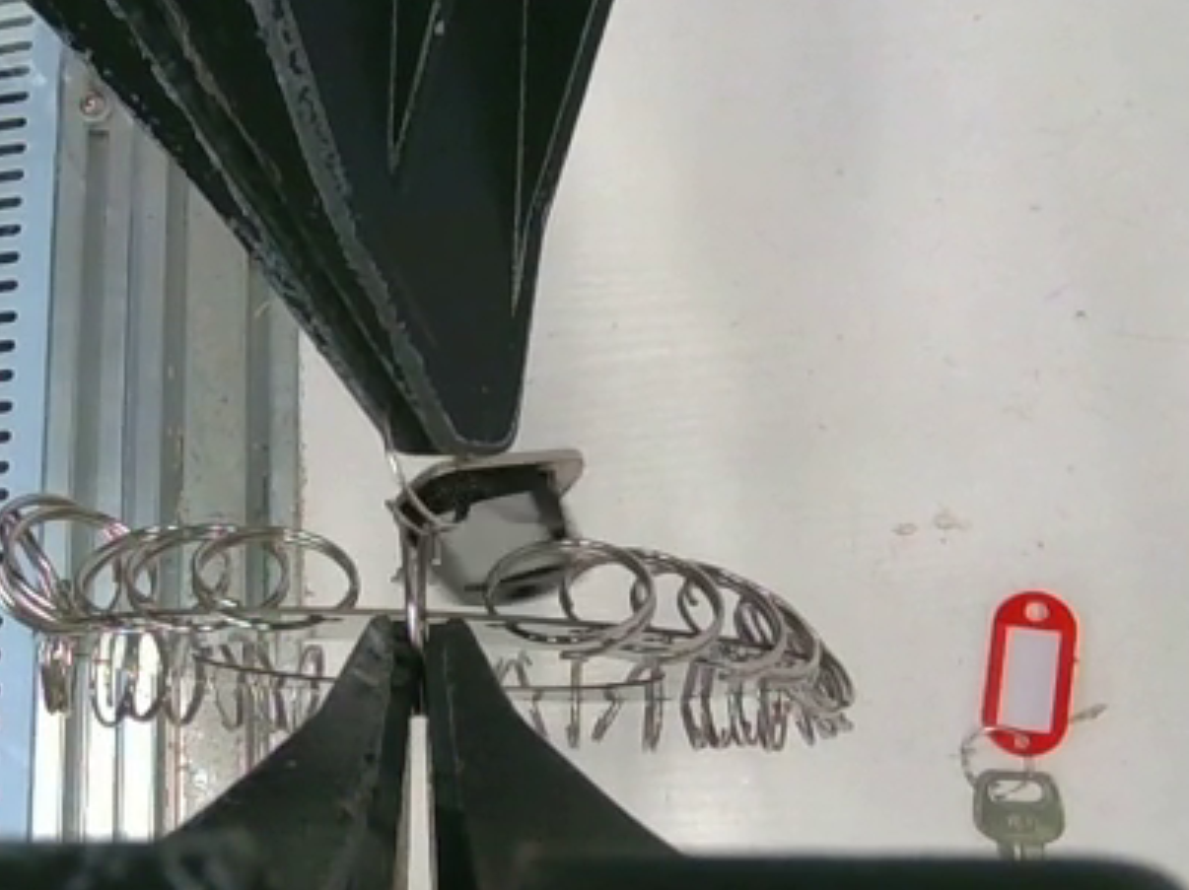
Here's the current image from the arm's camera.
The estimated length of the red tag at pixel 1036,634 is 0.049 meters.
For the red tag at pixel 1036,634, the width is 0.024 meters.
